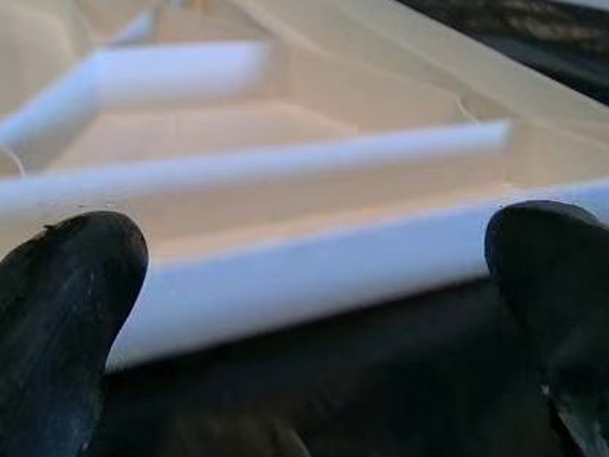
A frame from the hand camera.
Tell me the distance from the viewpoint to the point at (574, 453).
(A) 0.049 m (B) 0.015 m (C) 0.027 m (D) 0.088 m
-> (D)
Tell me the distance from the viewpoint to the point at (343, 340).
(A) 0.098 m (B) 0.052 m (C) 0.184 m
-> (C)
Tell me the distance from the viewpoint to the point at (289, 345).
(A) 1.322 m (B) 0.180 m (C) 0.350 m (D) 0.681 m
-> (B)
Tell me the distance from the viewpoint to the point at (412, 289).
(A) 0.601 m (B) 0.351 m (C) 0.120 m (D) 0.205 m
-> (D)
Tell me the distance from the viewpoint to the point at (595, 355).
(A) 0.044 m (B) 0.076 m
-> (B)
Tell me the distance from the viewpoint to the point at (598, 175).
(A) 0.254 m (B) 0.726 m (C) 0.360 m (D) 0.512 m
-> (A)
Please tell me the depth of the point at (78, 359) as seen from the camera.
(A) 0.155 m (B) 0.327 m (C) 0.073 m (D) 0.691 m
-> (C)
